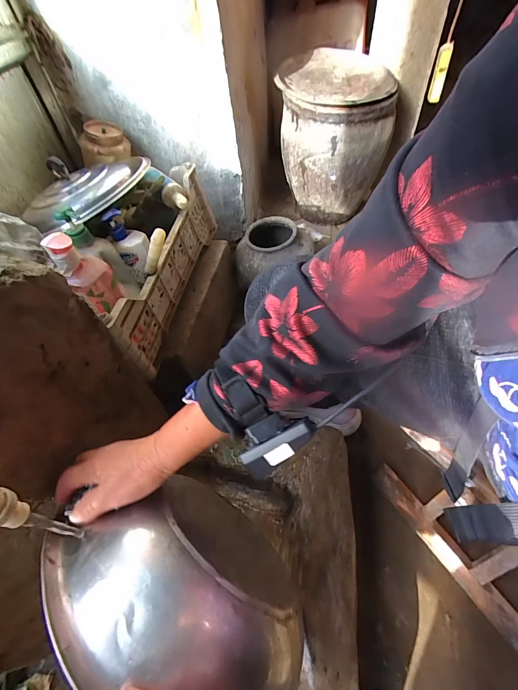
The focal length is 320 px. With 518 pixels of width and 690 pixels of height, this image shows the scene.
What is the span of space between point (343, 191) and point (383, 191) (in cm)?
89.7

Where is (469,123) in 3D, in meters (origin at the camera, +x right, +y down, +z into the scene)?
(0.099, -0.104, 0.151)

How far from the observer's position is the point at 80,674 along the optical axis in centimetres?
21.6

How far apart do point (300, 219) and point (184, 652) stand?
1183 mm

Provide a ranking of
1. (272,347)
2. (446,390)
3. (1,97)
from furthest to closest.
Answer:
1. (1,97)
2. (446,390)
3. (272,347)

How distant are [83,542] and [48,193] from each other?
69.4cm

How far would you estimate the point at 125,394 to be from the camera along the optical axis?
0.46 meters

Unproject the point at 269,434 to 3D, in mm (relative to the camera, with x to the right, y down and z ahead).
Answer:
(9, 79, 284)

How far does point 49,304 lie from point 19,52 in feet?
2.53

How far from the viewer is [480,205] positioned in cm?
15.8

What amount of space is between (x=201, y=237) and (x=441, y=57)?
32.81 inches

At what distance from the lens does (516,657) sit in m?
0.50

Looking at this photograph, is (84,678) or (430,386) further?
(430,386)

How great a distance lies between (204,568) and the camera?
0.890 feet

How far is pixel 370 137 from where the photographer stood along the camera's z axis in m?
0.87

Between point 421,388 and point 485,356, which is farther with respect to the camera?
point 421,388

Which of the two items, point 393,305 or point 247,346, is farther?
point 247,346

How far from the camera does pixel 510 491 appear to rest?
267mm

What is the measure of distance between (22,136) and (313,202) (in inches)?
31.22

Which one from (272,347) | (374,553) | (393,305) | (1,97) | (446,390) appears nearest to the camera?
(393,305)

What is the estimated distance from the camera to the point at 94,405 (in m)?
0.40

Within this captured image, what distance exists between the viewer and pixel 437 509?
1.879 ft

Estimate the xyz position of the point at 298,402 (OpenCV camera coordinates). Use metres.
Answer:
(0.035, 0.050, 0.282)
